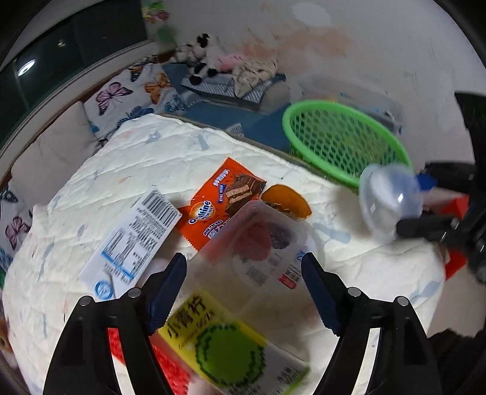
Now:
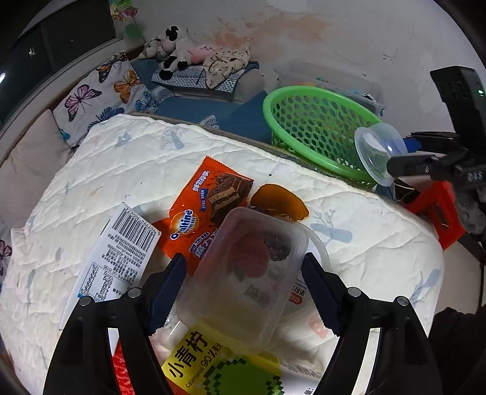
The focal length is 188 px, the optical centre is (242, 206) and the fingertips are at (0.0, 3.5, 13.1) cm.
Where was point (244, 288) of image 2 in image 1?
[245, 268]
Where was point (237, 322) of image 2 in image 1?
[235, 297]
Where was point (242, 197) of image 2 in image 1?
[254, 194]
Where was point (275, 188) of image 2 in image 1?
[285, 189]
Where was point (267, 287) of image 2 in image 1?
[266, 270]
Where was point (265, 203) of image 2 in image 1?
[274, 200]
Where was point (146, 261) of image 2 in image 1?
[166, 235]
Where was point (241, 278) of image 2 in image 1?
[244, 260]
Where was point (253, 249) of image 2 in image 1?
[258, 238]
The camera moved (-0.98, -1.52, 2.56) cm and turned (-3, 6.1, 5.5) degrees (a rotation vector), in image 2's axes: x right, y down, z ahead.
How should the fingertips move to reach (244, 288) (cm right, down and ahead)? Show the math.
Match in image 1: (245, 268)
Lens distortion: too large to triangulate
Depth by eye ≈ 12.8 cm
Right of the camera ≈ 0.1 cm
Down from the camera ≈ 6.0 cm
From the fingertips = (right, down, depth) − fingertips = (0.1, 6.0, 12.8) − (0.0, 3.5, 13.1) = (0.1, 2.5, -0.3) cm
Would the fingertips close on that exact spot? no
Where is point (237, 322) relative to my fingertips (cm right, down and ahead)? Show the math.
Match in image 1: (235, 297)
Lens distortion: too large to triangulate
Depth by eye ≈ 11.3 cm
Right of the camera ≈ -0.3 cm
Down from the camera ≈ 8.1 cm
From the fingertips = (right, down, depth) − fingertips = (-0.3, 8.1, 11.3) − (0.0, 3.5, 13.1) = (-0.3, 4.6, -1.8) cm
Would the fingertips close on that exact spot? no
